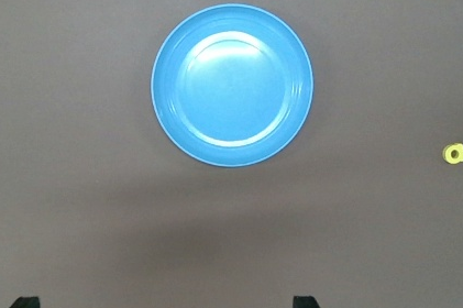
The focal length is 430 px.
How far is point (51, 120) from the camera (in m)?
0.56
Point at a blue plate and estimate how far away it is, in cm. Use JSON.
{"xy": [231, 73], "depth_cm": 53.8}
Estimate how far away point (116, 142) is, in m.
0.56
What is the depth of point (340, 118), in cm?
54.8
